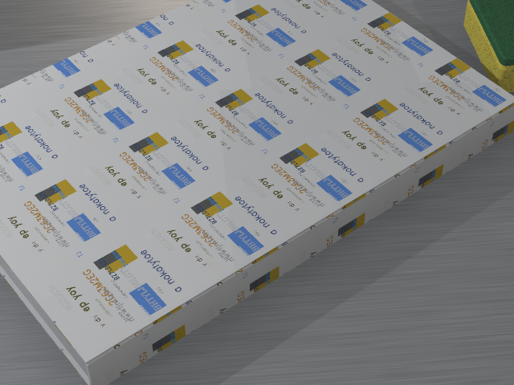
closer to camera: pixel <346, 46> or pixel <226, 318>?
pixel <226, 318>
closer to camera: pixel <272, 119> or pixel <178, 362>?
pixel <178, 362>
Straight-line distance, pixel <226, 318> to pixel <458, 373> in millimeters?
100 millimeters
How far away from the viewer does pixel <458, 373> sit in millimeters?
415 millimeters
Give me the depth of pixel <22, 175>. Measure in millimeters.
469 millimeters
